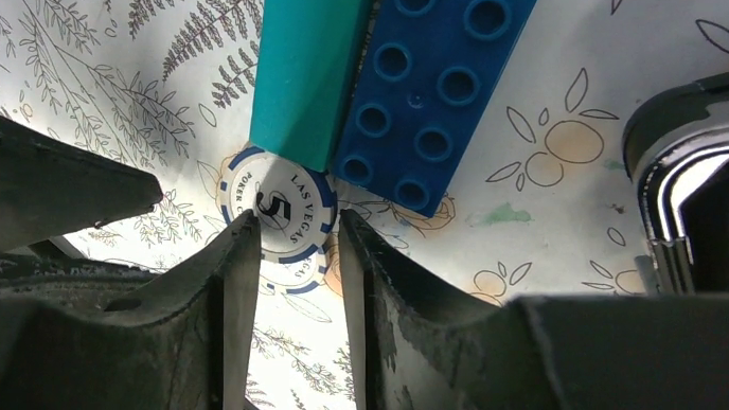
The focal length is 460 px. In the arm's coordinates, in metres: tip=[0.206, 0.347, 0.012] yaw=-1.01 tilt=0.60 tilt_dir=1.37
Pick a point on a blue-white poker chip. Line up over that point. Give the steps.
Blue-white poker chip: at (268, 184)
Spot straight below the gripper: (299, 217)
Error right in the image ≈ -0.010 m
Error up in the image ≈ 0.011 m
Image right, in the arm's axes = (cos(yaw), sin(yaw)) = (cos(-1.01), sin(-1.01)) = (0.532, -0.847)
Image up, in the arm's axes = (-sin(yaw), cos(yaw)) = (0.847, 0.532)
Move = error right * image right + error up * image up = -0.010 * (0.532, -0.847) + 0.011 * (0.847, 0.532) = (0.004, 0.014) m
New position = tip + move = (0.206, 0.347) + (0.004, 0.014) = (0.210, 0.361) m
Distance to move = sqrt(0.004^2 + 0.014^2) = 0.015 m
Lined up to begin with (within 0.02 m)? 0.015 < 0.02, so yes
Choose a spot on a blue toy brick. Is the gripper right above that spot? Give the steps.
Blue toy brick: at (455, 10)
Spot straight below the gripper: (299, 217)
Error right in the image ≈ 0.040 m
Error up in the image ≈ 0.067 m
Image right, in the arm's axes = (cos(yaw), sin(yaw)) = (cos(-1.01), sin(-1.01)) = (0.532, -0.847)
Image up, in the arm's axes = (-sin(yaw), cos(yaw)) = (0.847, 0.532)
Move = error right * image right + error up * image up = 0.040 * (0.532, -0.847) + 0.067 * (0.847, 0.532) = (0.078, 0.002) m
New position = tip + move = (0.206, 0.347) + (0.078, 0.002) = (0.284, 0.349) m
Distance to move = sqrt(0.078^2 + 0.002^2) = 0.078 m
Lined up (within 0.02 m)? 0.078 >= 0.02, so no
